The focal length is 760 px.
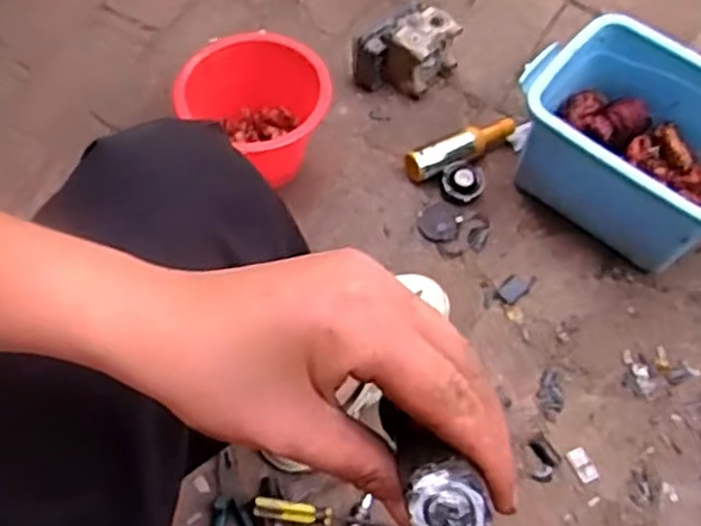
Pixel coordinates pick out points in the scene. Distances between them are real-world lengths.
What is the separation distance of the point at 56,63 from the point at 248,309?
3.248 ft

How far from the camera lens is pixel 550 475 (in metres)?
0.817

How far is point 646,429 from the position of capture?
0.847 metres

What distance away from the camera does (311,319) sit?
0.759ft

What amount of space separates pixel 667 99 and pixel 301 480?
1.990 ft

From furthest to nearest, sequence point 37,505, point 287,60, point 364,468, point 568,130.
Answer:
1. point 287,60
2. point 568,130
3. point 37,505
4. point 364,468

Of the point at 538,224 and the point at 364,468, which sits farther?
the point at 538,224

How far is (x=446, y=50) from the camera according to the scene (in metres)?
1.049

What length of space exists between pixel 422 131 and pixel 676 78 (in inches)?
11.80

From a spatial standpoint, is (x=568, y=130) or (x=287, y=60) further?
(x=287, y=60)

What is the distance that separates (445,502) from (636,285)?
30.32 inches

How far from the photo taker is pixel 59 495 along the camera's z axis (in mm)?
426

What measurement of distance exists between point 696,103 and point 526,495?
485 mm

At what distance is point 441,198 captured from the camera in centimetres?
97.1

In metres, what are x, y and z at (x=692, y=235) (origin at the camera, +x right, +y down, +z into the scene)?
(0.358, -0.027, 0.843)

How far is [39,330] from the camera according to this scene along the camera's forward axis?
9.95 inches

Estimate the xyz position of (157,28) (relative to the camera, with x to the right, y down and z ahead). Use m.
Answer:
(-0.284, -0.344, 1.121)

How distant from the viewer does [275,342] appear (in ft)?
0.766

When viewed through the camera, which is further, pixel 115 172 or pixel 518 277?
pixel 518 277

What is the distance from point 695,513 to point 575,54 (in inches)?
20.71

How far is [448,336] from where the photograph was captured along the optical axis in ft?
0.828

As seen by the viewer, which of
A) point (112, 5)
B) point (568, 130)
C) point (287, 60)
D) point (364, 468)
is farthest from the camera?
point (112, 5)

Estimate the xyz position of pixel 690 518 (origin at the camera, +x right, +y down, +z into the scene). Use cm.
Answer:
(34.9, 26.4, 80.4)
